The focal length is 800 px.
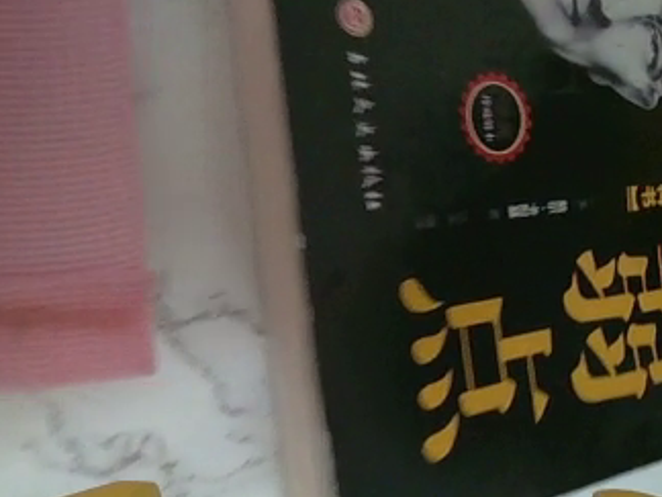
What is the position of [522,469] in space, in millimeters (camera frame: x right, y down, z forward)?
(36, 42, 147)

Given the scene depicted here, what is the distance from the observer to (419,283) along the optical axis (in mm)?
139

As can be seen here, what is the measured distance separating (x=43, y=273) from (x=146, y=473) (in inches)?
1.43

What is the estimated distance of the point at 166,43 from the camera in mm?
131

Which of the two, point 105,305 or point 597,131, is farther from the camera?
point 597,131

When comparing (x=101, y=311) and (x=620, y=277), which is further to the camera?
(x=620, y=277)

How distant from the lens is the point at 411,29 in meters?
0.140

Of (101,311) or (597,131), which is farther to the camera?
(597,131)

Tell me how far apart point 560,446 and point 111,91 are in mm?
104

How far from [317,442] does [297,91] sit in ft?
0.196

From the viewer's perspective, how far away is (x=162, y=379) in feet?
0.430

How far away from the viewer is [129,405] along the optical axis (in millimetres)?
129

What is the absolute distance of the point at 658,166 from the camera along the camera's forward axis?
16.6 cm

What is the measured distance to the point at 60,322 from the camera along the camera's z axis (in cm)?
12.3

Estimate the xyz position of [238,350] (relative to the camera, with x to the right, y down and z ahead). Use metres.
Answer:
(-0.016, 0.018, 0.138)

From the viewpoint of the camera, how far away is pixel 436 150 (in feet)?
0.464

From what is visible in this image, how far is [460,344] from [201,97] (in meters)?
0.062

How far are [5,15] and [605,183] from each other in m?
0.112

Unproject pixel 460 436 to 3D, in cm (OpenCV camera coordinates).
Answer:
(2.4, 3.4, 14.2)

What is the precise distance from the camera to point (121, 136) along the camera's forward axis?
0.128 metres

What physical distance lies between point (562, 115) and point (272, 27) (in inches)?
2.38
